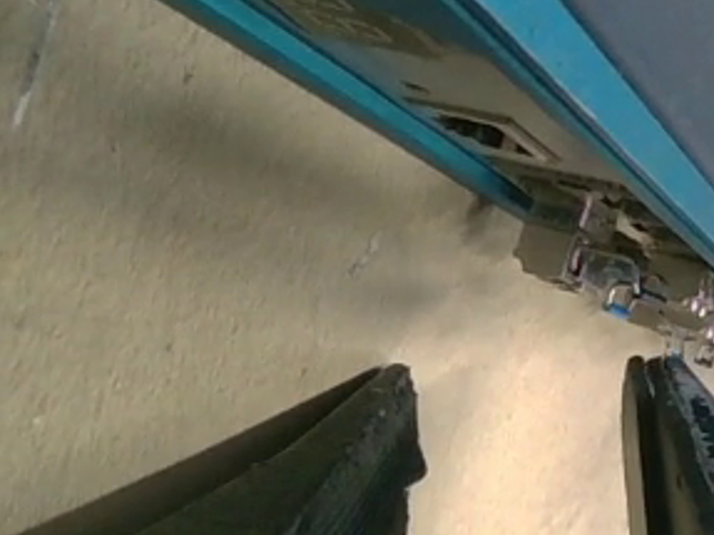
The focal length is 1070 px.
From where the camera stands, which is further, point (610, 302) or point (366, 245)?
point (610, 302)

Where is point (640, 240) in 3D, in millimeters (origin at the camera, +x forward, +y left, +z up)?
(151, -41, 4)

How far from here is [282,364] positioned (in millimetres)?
132

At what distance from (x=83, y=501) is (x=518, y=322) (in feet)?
0.305

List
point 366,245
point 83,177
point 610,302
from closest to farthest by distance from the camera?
point 83,177 → point 366,245 → point 610,302

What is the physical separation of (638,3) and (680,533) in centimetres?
5.6

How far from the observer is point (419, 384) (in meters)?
0.161

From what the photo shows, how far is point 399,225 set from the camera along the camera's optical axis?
0.147 meters

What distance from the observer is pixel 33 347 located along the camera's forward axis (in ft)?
0.333

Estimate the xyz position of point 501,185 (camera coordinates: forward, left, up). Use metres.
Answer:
(0.155, -0.021, 0.012)

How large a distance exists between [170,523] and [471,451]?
0.302ft

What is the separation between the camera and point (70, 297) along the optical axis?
0.104 meters

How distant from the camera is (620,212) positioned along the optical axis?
14.4 centimetres

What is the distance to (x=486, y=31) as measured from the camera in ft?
0.231

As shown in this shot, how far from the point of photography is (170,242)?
112mm

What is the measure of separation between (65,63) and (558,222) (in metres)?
0.075

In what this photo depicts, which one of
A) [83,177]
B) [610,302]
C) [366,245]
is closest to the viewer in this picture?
[83,177]

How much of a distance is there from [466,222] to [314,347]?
1.44 inches

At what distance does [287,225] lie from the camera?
127mm

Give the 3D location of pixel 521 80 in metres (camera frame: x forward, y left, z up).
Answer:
(0.079, -0.012, 0.014)

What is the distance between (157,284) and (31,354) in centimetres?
1.5
